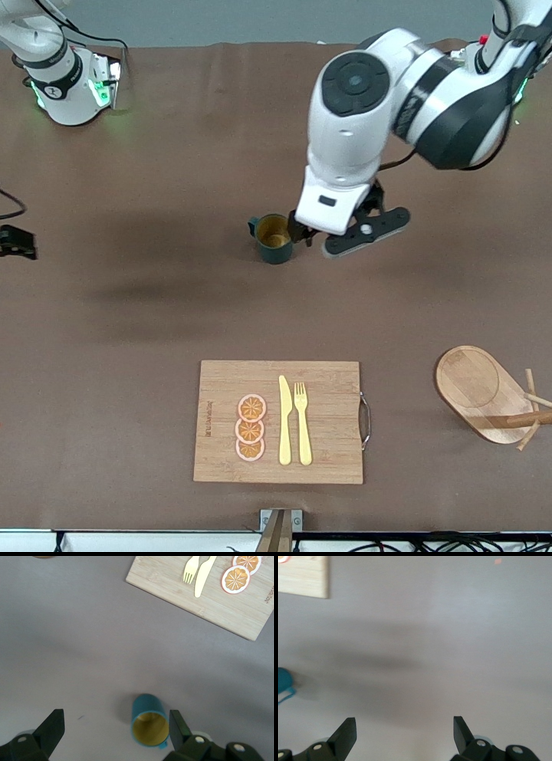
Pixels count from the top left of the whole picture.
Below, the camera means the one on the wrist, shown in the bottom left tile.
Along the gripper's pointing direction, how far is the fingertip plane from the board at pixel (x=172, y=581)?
Something like 25.2 cm.
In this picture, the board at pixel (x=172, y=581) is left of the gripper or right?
It's right for the board at pixel (x=172, y=581).
